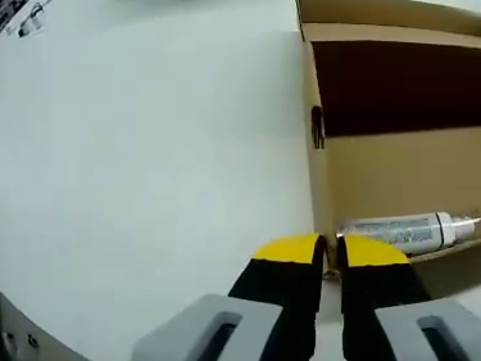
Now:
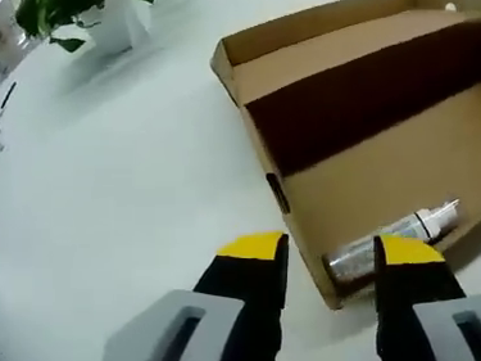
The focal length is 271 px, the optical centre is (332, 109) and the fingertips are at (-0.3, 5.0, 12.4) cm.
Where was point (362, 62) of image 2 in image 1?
[431, 50]
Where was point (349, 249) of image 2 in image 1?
[358, 225]
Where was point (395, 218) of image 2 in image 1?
[416, 211]
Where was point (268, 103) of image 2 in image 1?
[333, 52]
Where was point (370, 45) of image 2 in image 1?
[439, 41]
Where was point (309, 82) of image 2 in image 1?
[376, 49]
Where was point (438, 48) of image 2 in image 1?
out of view
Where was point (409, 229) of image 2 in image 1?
[426, 229]
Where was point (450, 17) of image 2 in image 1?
out of view
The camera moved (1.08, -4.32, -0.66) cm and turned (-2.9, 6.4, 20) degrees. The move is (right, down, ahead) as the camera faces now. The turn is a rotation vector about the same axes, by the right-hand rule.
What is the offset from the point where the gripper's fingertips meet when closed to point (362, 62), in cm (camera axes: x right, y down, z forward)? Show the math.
Match in image 1: (431, 50)
Lens distortion: too large to triangulate
Depth ≈ 22.5 cm
Right of the camera = (x - centre x) · depth / focal length = (362 - 332) · 22.5 / 271 = 2.5 cm
Down from the camera = (y - centre y) · depth / focal length = (62 - 109) · 22.5 / 271 = -3.9 cm
Offset = (right, down, depth) - fingertips = (2.5, -3.9, 22.5) - (-0.3, 5.0, 12.4) = (2.8, -8.9, 10.1) cm
Between the fingers? no
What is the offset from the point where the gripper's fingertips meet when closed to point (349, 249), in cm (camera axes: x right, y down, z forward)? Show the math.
Match in image 1: (358, 225)
Lens distortion: too large to triangulate
Depth ≈ 18.3 cm
Right of the camera ≈ 1.3 cm
Down from the camera ≈ 10.5 cm
Offset = (right, down, depth) - fingertips = (1.3, 10.5, 18.3) - (-0.3, 5.0, 12.4) = (1.6, 5.5, 5.9) cm
Between the fingers? no
